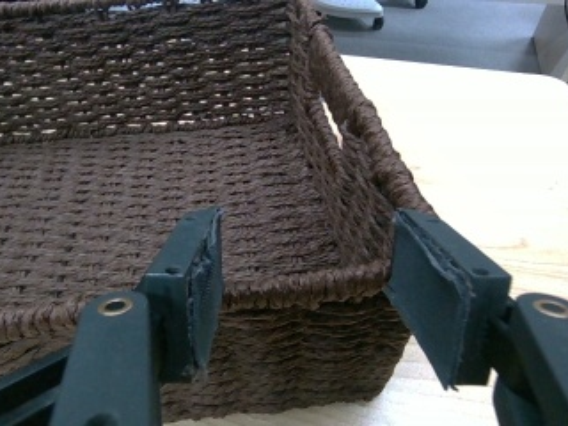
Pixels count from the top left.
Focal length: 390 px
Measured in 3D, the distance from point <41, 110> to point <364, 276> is 32.4 centimetres.
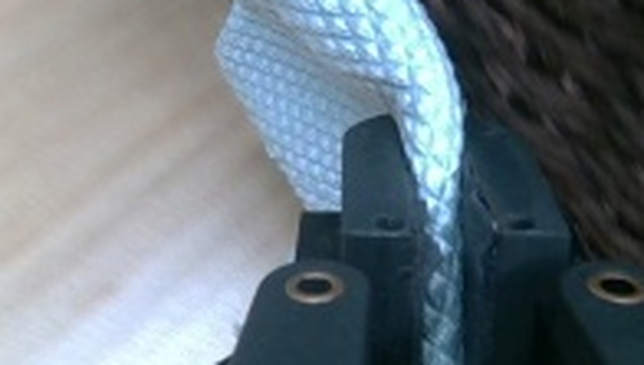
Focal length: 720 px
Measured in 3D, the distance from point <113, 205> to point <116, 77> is 3.5 centimetres.
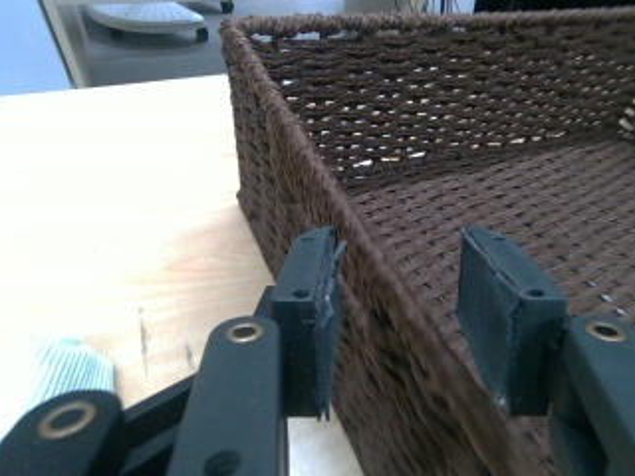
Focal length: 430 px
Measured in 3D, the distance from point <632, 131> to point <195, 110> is 40.4 centimetres.
